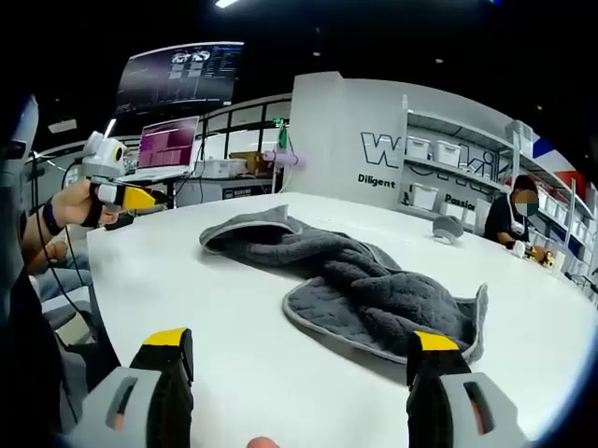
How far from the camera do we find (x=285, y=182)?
9.511 ft

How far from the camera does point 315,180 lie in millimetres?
2750

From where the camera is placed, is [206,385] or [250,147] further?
[250,147]

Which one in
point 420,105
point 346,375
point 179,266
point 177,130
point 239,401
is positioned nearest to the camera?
point 239,401

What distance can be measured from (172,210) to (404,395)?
736 millimetres

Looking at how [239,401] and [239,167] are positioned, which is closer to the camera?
[239,401]

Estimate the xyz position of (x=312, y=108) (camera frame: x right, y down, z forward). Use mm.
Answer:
(173, -1935, 2430)

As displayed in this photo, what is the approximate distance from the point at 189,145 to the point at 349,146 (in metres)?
2.387

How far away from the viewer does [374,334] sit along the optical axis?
0.158 meters

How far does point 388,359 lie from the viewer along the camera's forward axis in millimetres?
126

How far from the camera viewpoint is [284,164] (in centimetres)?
245.7

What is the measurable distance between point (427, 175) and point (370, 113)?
1171 millimetres

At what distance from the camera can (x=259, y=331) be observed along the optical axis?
0.165 m

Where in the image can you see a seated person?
(509, 224)

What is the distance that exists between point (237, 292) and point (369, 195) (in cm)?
269.3

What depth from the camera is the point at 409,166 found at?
7.246ft

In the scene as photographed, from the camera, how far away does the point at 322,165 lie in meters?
2.644

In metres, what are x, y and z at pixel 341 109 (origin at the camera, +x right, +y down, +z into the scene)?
(0.575, -1.846, 2.301)
